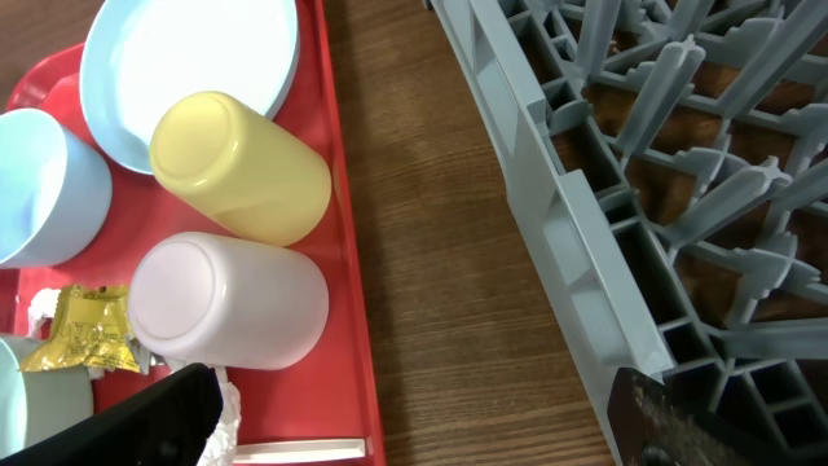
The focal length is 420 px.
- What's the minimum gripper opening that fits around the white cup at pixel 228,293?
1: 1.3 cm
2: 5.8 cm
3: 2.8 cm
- 2
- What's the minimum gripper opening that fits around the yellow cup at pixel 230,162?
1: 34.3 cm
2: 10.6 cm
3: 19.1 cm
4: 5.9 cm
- 4
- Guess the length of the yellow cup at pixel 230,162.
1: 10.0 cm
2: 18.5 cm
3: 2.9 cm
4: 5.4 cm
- 1
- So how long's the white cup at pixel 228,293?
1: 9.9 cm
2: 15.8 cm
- 1
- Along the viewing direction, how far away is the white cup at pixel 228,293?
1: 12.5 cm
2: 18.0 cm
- 2
